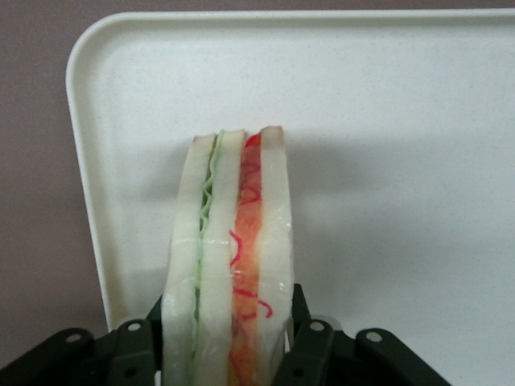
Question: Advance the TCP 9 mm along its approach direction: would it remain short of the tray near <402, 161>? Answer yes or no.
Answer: Yes.

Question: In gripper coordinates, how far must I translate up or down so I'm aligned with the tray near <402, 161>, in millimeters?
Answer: 70 mm up.

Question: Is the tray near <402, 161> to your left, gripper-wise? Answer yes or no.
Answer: No.

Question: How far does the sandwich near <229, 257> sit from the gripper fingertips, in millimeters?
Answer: Approximately 56 mm.

